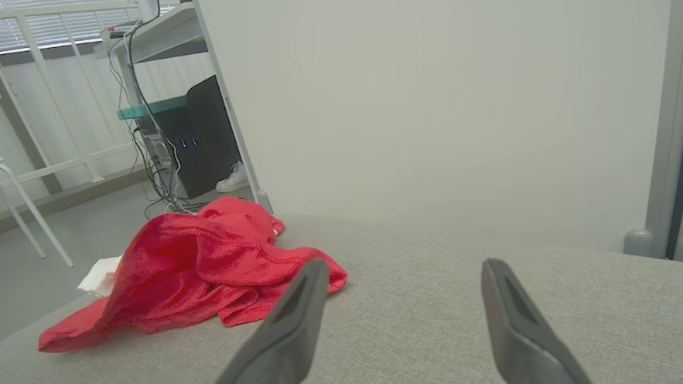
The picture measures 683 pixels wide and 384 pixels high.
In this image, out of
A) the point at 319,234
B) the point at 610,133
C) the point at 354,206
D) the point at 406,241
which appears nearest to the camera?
the point at 406,241

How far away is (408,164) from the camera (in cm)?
78.4

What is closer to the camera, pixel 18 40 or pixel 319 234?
pixel 319 234

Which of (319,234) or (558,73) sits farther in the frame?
(558,73)

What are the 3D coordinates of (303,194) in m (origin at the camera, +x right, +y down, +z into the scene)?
(-0.099, 0.008, 1.056)

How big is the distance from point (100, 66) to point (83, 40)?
0.17 meters

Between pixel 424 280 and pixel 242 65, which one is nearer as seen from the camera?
pixel 424 280

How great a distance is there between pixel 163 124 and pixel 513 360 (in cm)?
220.6

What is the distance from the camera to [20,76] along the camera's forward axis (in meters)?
2.66

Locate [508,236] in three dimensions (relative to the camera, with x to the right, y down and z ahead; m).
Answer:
(0.313, 0.083, 0.680)

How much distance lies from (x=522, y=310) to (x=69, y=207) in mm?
3266

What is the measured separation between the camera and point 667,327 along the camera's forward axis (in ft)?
0.64

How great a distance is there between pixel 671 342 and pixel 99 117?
3.37 metres

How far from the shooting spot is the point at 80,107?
112.86 inches

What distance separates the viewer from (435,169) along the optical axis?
742 mm

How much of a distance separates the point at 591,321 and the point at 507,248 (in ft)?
0.42

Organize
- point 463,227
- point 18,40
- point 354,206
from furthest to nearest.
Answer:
point 18,40 → point 354,206 → point 463,227

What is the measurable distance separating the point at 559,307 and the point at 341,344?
0.15 meters

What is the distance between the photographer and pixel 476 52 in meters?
0.61

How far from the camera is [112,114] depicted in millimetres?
2954

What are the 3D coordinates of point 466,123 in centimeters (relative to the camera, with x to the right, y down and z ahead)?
(21.8, -12.1, 66.4)

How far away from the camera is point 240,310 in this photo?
1.040ft

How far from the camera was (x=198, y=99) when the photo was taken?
2069 mm
